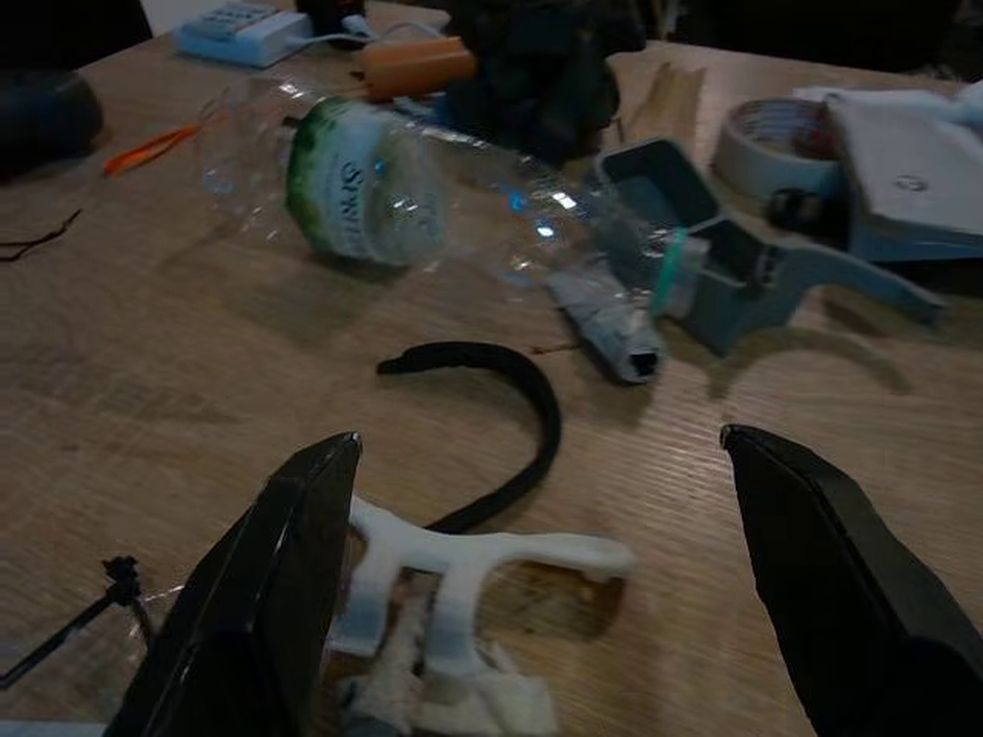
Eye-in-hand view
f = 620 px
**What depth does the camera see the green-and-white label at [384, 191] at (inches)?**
11.0 in

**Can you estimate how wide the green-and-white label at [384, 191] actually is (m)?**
0.072 m

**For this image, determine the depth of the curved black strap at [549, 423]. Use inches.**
9.5 in

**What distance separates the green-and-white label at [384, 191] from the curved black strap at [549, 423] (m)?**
0.128 m

